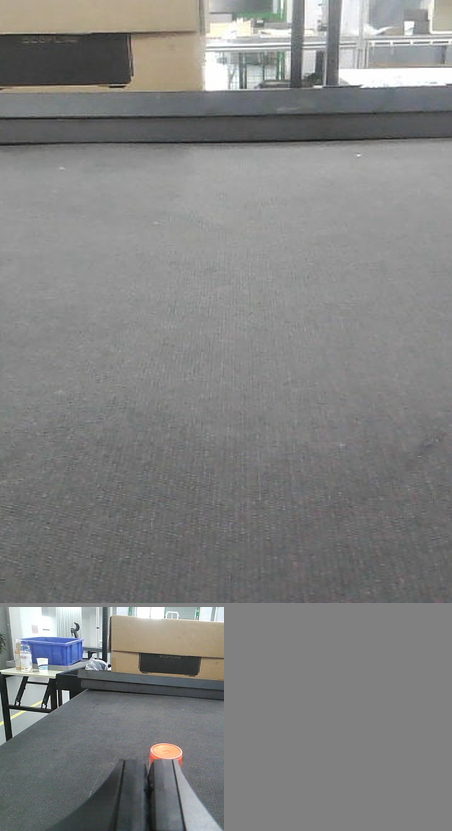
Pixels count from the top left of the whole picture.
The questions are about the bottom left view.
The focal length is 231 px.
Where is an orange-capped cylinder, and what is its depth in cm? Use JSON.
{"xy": [165, 754], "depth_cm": 32.7}
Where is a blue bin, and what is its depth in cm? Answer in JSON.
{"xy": [52, 649], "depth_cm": 148.0}
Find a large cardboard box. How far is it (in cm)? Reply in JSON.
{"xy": [170, 646], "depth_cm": 88.6}
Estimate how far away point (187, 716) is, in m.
0.706
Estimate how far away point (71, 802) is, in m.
0.332
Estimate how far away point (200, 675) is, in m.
0.930
